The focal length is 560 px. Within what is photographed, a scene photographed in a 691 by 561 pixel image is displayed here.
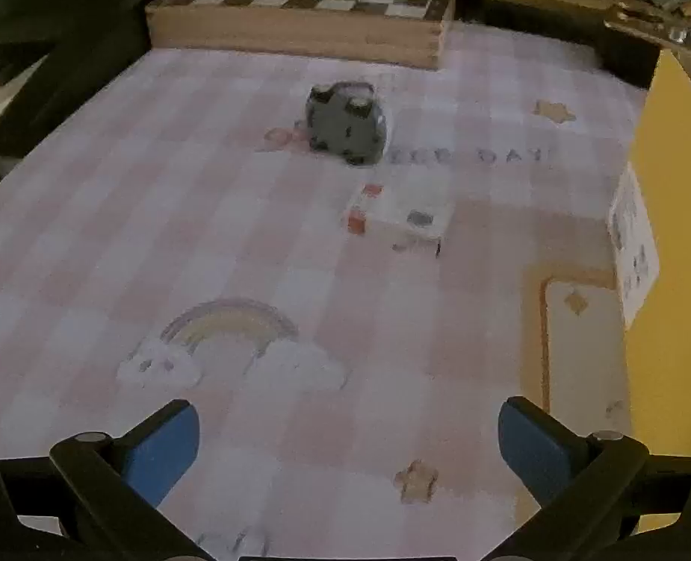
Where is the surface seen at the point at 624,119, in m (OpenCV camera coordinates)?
(0.230, -0.132, 0.405)

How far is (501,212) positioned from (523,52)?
264 mm

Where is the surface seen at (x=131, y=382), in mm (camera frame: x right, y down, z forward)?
(-95, 46, 233)

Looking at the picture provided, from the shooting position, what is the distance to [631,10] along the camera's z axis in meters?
0.452

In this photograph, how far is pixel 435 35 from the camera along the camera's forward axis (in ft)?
1.399

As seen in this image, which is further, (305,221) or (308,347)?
(305,221)

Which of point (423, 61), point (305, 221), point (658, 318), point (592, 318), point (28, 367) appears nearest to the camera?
point (658, 318)

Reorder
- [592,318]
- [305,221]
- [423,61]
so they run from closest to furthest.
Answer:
[592,318] → [305,221] → [423,61]

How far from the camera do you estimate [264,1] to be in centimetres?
45.4

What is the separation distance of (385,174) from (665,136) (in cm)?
17.1

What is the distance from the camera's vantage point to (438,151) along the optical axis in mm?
359

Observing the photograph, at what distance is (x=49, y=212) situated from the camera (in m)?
0.318

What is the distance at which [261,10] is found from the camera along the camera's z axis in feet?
1.462

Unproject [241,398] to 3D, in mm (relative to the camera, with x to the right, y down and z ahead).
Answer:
(-44, 50, 230)

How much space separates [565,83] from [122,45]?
409mm

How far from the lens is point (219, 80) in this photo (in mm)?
436

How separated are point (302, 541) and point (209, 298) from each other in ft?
0.424

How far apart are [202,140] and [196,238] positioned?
10.3 cm

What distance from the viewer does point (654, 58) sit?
0.427 m

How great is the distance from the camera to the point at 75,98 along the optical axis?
1.384ft

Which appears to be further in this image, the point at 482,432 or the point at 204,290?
the point at 204,290

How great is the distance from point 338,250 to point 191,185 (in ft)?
0.359

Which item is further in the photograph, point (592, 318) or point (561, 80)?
point (561, 80)
